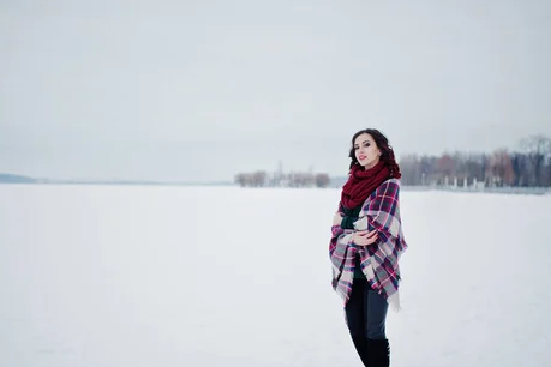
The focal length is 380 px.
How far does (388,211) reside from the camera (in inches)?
111

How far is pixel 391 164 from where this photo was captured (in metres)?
3.00

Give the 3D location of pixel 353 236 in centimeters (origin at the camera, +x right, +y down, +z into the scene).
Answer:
(62, 41, 292)

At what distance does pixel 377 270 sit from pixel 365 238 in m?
0.30

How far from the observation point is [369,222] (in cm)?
287

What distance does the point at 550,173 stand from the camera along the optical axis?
7753 centimetres

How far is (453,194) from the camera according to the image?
5613cm

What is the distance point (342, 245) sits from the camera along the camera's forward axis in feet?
10.0

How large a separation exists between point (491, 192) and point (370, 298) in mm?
72451

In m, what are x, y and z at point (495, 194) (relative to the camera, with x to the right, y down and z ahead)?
(32.06, 1.65, 54.88)

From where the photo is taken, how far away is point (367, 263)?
2.93m

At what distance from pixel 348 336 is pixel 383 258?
7.45 feet

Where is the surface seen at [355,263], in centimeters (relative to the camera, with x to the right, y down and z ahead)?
(67, 65, 305)

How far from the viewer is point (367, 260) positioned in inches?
115

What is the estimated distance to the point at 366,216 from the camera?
9.49 ft
